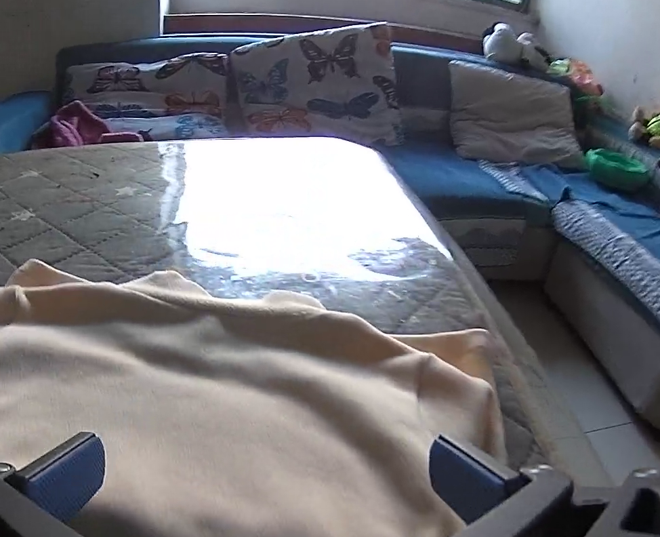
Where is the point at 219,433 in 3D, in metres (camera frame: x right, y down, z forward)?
(-0.037, 0.056, 0.163)

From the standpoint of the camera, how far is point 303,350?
21.2cm

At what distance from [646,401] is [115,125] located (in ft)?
5.820

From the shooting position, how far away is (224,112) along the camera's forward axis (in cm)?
173.8

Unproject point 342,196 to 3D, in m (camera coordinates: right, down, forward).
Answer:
(0.012, -0.067, 0.463)

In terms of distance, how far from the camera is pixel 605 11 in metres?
2.019

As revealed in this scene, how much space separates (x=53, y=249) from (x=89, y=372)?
200 mm

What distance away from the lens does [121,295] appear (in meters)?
0.220

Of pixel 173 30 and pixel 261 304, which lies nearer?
pixel 261 304

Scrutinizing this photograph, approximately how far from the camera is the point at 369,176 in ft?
1.711

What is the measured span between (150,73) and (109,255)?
5.069 ft

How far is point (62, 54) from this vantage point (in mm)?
1628

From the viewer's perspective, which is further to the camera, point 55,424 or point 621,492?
point 55,424

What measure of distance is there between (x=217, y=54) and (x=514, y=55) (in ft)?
4.219

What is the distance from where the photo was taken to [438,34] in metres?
2.321

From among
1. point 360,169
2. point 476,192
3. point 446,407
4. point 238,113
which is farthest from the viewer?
point 238,113

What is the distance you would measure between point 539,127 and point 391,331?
1.952 meters

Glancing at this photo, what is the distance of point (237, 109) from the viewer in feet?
5.738

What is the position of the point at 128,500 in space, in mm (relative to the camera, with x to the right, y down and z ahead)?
(-58, 68, 128)

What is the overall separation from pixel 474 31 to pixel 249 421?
2920 millimetres

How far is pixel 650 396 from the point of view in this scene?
1.101 m

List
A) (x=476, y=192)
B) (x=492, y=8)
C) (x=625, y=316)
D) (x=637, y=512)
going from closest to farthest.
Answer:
1. (x=637, y=512)
2. (x=625, y=316)
3. (x=476, y=192)
4. (x=492, y=8)

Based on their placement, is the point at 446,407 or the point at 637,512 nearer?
the point at 637,512
